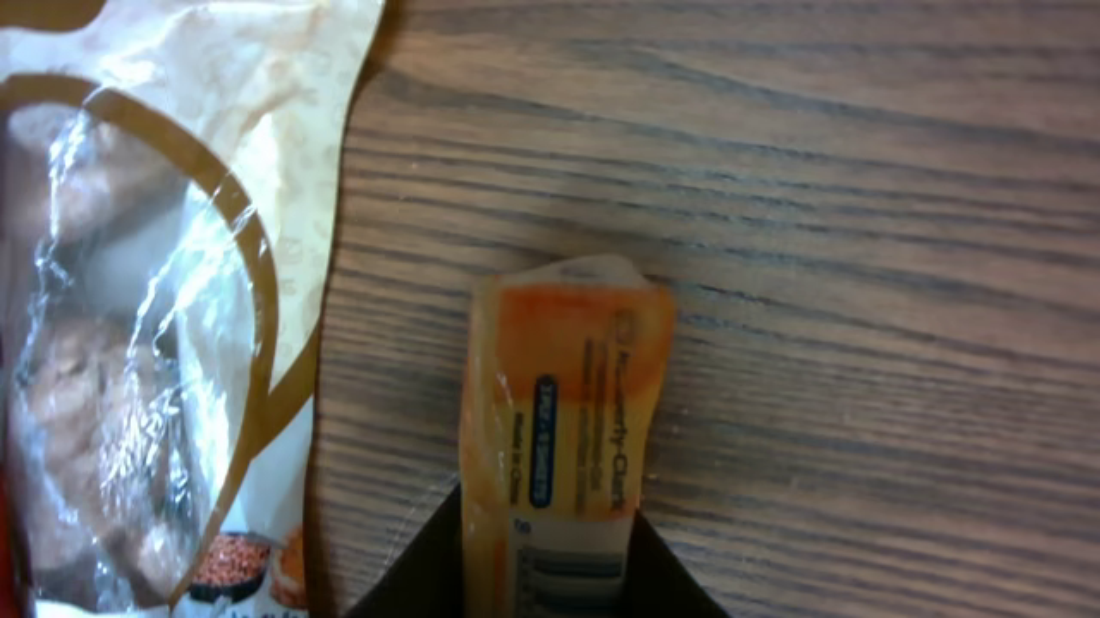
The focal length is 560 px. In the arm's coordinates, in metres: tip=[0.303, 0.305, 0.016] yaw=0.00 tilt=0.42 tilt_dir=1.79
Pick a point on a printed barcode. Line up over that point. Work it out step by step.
Printed barcode: pixel (568, 581)
Where the gripper would land: (544, 511)
Offset right in the picture ≈ 0.006 m
Offset up in the picture ≈ 0.003 m
Picture right, in the arm's axes = (cos(yaw), sin(yaw)) = (cos(0.00), sin(0.00)) = (1.000, 0.000)
Picture up, in the arm's axes = (-sin(yaw), cos(yaw)) = (0.000, 1.000)
Move = offset right × picture right + offset up × picture up = 0.006 × (1.000, 0.000) + 0.003 × (0.000, 1.000) = (0.006, 0.003) m
Goal = tip + move = (0.303, 0.305) + (0.006, 0.003) = (0.309, 0.308) m
Distance to move = √(0.006² + 0.003²) = 0.007 m
Lined up before moving (within 0.02 m)? 0.007 < 0.02, so yes
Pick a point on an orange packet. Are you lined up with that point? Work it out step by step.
Orange packet: pixel (571, 320)
Where the gripper would land: (544, 511)
Offset right in the picture ≈ 0.006 m
Offset up in the picture ≈ 0.034 m
Picture right, in the arm's axes = (cos(yaw), sin(yaw)) = (cos(0.00), sin(0.00)) = (1.000, 0.000)
Picture up, in the arm's axes = (-sin(yaw), cos(yaw)) = (0.000, 1.000)
Move = offset right × picture right + offset up × picture up = 0.006 × (1.000, 0.000) + 0.034 × (0.000, 1.000) = (0.006, 0.034) m
Goal = tip + move = (0.303, 0.305) + (0.006, 0.034) = (0.309, 0.339) m
Distance to move = √(0.006² + 0.034²) = 0.035 m
Lined up (within 0.02 m)? 0.035 ≥ 0.02, so no
